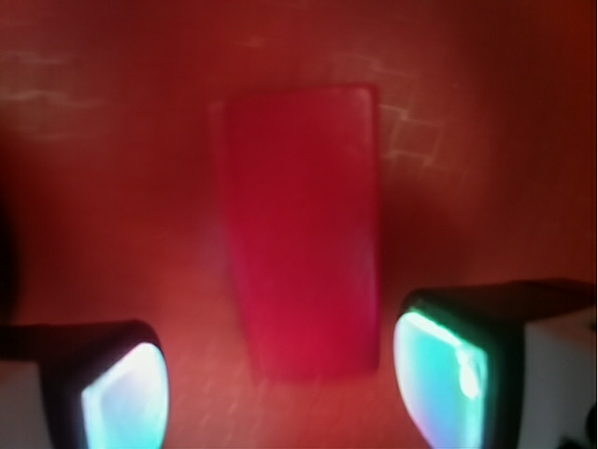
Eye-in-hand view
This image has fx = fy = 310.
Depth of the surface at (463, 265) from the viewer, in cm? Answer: The camera is 8.9 cm from the surface at (463, 265).
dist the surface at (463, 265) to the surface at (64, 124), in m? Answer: Best guess: 0.119 m.
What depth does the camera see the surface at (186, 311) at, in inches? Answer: Somewhere near 3.6 in.
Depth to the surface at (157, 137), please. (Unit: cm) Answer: 8.0 cm or so.
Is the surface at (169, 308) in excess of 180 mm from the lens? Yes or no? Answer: no
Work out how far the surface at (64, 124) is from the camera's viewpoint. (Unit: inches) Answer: Close to 3.1 in.
